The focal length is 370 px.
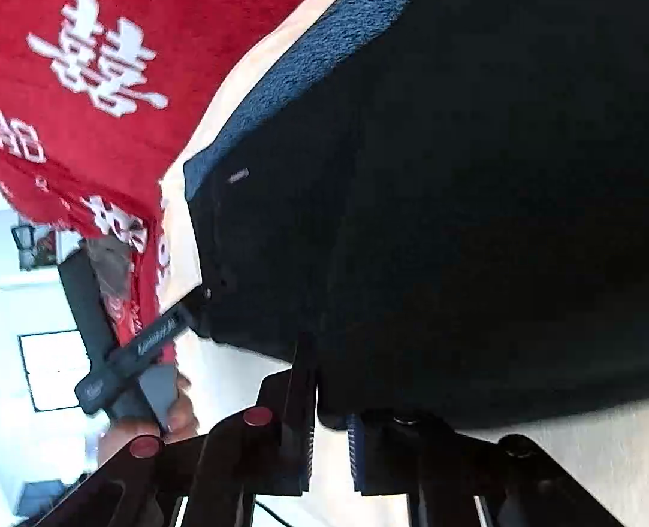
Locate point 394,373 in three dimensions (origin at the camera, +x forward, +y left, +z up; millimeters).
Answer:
(156, -31, -49)

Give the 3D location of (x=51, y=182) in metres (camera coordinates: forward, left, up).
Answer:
(0.764, 0.728, 0.206)

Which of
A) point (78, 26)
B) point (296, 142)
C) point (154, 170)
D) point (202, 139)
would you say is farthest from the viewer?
point (154, 170)

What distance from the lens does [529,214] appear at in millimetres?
110

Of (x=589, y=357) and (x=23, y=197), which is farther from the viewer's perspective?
(x=23, y=197)

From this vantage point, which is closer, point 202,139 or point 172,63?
point 172,63

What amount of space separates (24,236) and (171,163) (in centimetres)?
180.0

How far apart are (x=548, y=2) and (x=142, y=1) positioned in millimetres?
333

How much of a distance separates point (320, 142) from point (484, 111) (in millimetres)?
102

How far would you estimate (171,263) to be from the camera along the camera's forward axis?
0.548m

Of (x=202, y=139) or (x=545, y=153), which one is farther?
(x=202, y=139)

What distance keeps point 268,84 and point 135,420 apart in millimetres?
278

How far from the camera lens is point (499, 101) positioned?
112 mm

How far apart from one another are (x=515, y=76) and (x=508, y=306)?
0.269 feet

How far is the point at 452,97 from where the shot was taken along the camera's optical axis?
127 mm

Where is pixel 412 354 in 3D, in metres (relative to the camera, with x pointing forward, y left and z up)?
(0.149, -0.037, -0.039)

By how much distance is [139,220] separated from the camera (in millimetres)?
894

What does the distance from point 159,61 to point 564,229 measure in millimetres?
408

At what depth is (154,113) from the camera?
432mm

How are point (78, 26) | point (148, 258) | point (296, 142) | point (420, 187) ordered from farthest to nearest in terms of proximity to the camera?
1. point (148, 258)
2. point (78, 26)
3. point (296, 142)
4. point (420, 187)

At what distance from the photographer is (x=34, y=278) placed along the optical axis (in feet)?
8.848

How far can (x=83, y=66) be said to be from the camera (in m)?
0.331

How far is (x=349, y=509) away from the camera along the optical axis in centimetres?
23.8
